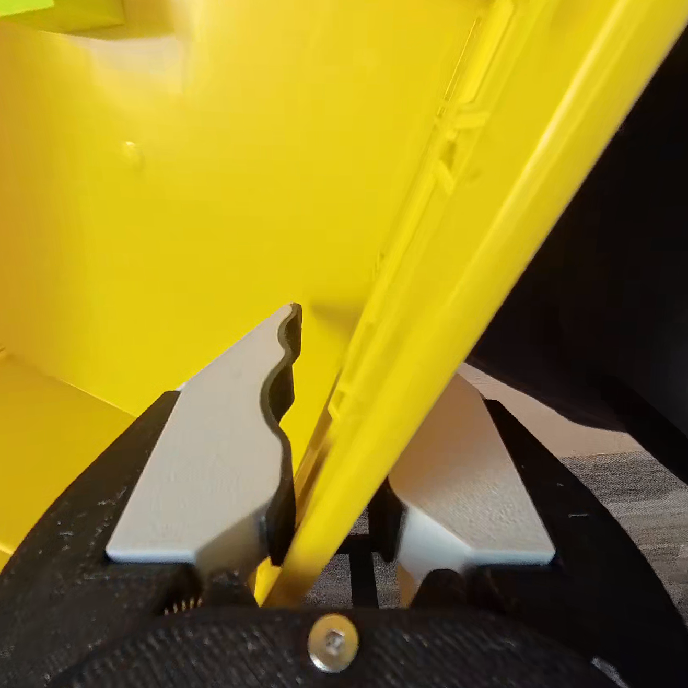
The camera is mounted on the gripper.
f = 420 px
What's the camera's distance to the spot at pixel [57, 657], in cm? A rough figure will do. Around 5 centimetres.
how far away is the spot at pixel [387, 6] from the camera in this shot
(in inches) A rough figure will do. I'd estimate 5 inches.
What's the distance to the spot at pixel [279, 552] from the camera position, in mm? The depth is 76 millimetres.
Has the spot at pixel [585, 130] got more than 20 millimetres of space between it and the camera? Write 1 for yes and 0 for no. 1
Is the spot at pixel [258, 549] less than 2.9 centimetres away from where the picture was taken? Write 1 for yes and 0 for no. 0
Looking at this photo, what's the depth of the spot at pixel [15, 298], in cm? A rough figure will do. The depth is 21 centimetres.
